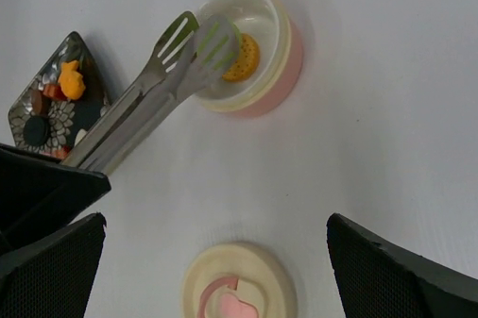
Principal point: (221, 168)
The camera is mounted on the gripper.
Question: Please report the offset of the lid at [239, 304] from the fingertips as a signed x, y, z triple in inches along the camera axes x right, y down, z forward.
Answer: 0.8, 4.1, 7.4

